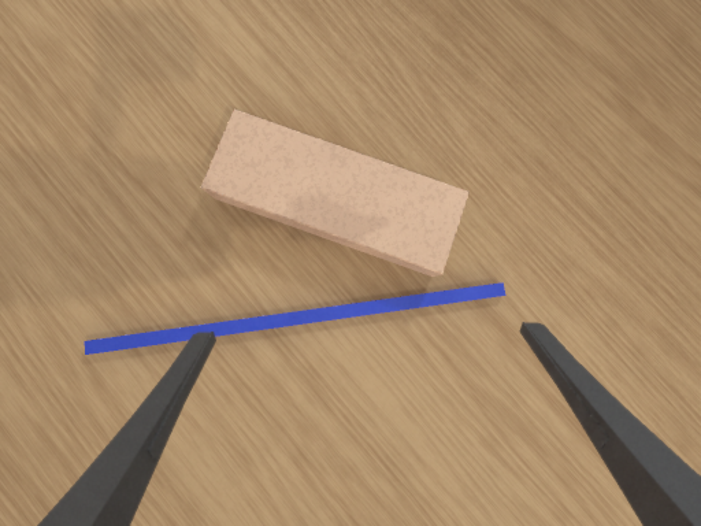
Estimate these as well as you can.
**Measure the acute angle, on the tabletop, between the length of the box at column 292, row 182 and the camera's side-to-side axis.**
roughly 20°

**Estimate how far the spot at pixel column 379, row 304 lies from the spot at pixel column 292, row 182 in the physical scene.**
roughly 93 millimetres

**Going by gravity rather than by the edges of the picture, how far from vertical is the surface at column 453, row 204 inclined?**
roughly 90°

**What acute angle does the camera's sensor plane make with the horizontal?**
roughly 6°

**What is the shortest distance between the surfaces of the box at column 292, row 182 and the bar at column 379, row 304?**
roughly 10 millimetres

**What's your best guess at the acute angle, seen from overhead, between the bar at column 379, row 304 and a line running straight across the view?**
roughly 8°

